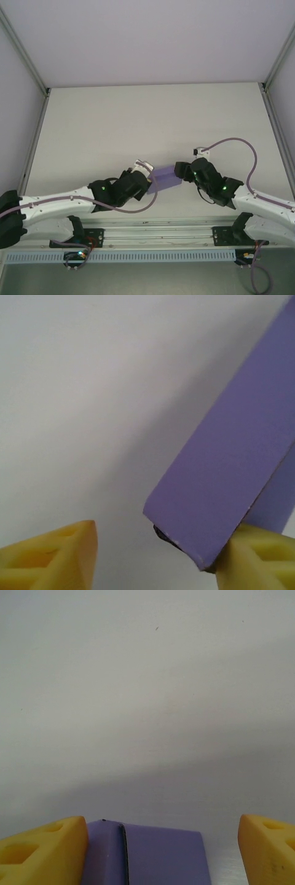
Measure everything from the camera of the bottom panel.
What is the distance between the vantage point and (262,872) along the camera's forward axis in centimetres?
7.3

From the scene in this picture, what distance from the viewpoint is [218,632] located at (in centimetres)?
23.7

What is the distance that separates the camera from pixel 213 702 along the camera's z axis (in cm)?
21.1

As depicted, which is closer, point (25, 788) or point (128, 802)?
point (128, 802)

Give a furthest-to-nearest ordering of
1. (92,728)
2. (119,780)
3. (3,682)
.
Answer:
(3,682) > (92,728) > (119,780)

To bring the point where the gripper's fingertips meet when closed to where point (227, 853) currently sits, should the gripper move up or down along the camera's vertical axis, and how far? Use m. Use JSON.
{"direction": "down", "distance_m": 0.045}

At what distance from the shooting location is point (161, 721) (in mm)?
232

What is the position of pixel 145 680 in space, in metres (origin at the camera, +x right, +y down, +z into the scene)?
(-0.002, -0.062, 0.262)

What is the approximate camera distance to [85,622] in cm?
36.7

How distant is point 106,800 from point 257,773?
13.7 cm

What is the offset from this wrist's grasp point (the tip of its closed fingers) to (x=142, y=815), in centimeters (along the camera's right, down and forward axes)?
(-1.0, 3.1, 11.2)

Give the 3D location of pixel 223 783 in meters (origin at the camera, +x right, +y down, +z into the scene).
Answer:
(0.059, 0.036, 0.182)

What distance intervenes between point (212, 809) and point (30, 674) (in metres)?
0.352

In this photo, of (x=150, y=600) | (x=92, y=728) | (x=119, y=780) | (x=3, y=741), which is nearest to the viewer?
(x=119, y=780)

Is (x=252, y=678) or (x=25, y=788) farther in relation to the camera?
(x=25, y=788)

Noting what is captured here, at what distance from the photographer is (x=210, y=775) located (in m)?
0.190

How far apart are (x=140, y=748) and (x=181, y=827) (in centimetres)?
8.3

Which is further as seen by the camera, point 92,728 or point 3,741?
point 3,741

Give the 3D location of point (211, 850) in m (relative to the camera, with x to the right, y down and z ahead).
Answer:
(0.046, 0.081, 0.169)

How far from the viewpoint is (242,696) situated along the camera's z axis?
20.0cm

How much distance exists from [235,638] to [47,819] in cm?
26.5

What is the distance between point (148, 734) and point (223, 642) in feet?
0.380

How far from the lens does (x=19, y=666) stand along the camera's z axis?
0.419 metres

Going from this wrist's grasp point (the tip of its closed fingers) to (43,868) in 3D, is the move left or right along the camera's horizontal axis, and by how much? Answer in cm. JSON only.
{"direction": "left", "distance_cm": 3.3}

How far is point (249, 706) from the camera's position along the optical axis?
19.4 cm

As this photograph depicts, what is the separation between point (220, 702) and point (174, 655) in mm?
82

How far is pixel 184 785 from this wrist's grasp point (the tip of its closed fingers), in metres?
0.107
